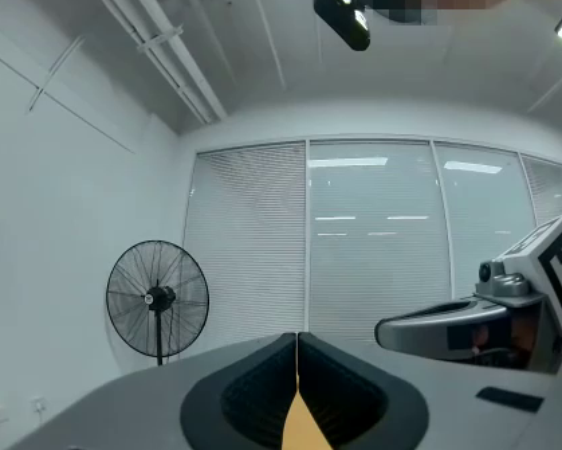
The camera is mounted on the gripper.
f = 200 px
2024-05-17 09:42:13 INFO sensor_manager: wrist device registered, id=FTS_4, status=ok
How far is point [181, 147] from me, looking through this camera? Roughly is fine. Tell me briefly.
Point [181, 147] sits about 2.0 m away.

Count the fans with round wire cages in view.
There is one fan with a round wire cage.

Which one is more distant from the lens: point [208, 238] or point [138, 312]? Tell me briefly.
That's point [208, 238].

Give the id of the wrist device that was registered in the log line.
FTS_4

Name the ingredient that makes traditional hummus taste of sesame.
Tahini

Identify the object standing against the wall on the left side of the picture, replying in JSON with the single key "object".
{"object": "fan"}

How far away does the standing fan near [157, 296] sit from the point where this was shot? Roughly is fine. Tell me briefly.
1.3 m, roughly.

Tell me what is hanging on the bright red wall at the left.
The wall at the left is white, not red.

